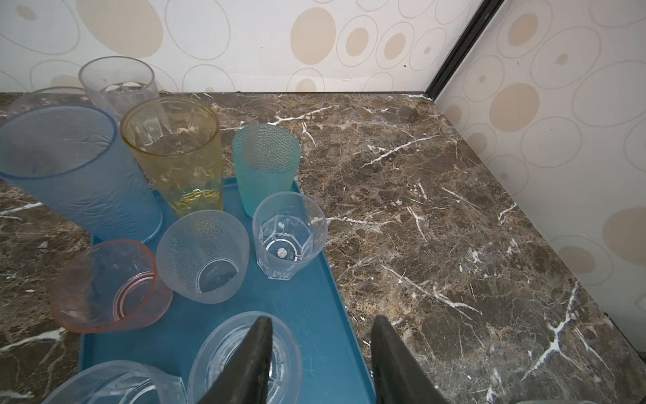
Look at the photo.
[request] Suppose another picture is butted against this photo's left edge. Is the frosted blue tumbler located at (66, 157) nearer that shared border than the opposite edge?
[reply] Yes.
[request] With respect to the frosted blue tumbler, does a rightward slide of the gripper in the camera image move it away from it or toward it?
[reply] Away from it.
